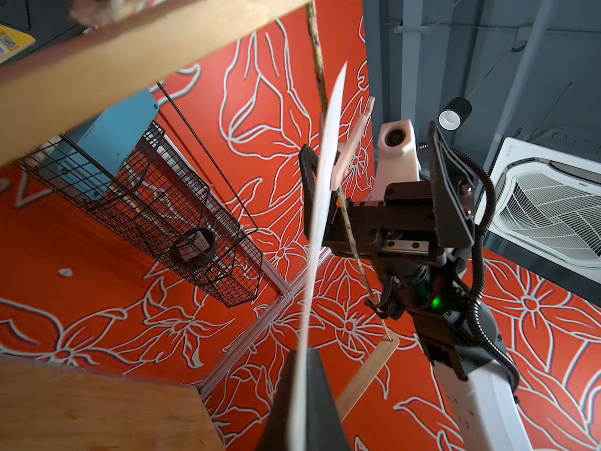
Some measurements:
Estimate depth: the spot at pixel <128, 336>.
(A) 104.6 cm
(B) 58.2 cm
B
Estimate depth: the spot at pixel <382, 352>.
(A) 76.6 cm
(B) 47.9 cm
B
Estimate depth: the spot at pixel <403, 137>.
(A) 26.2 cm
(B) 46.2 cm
A
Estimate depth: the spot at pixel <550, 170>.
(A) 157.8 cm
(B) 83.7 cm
A
